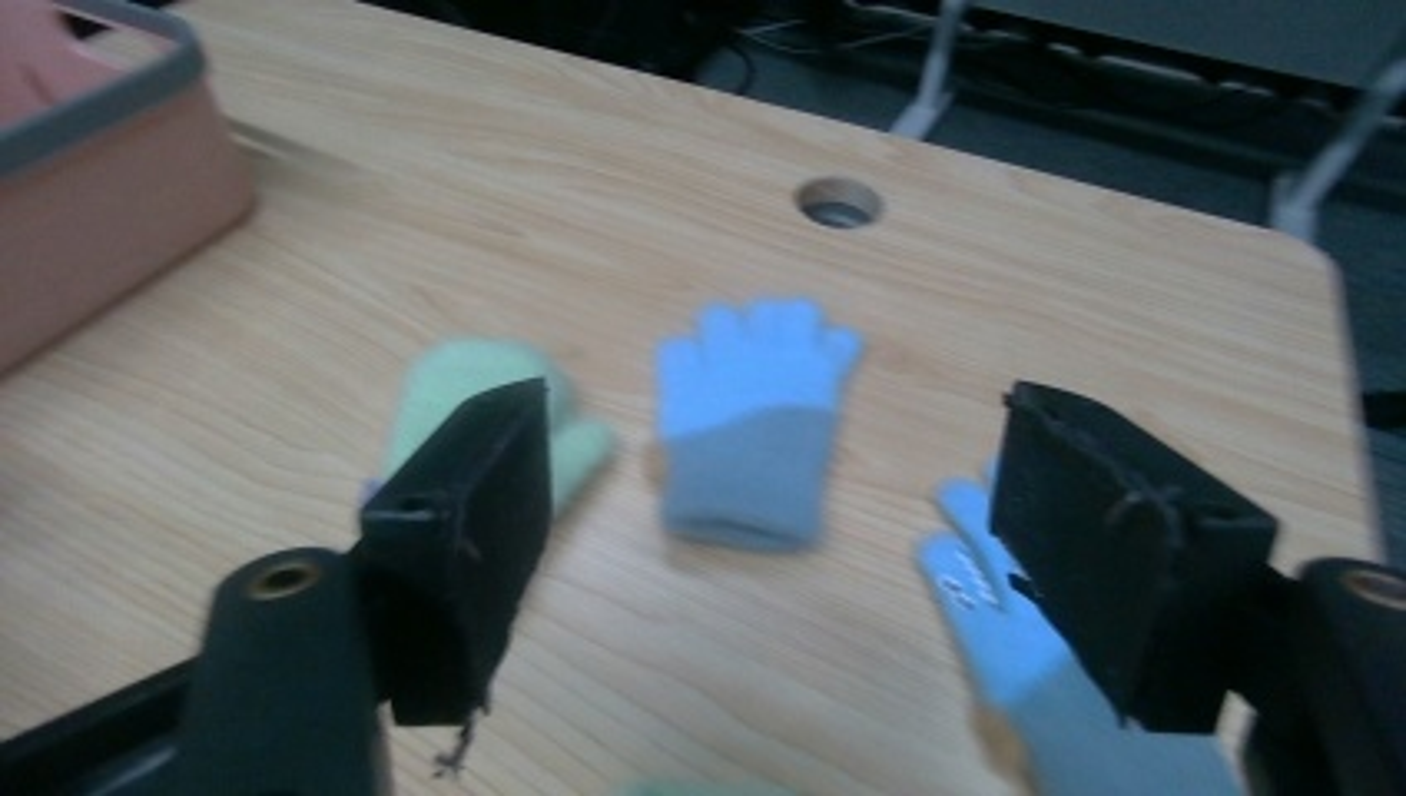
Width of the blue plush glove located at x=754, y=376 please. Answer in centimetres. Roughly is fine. 7 centimetres
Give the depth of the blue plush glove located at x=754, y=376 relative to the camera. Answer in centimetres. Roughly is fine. 30 centimetres
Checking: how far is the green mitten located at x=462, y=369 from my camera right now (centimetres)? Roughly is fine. 28 centimetres
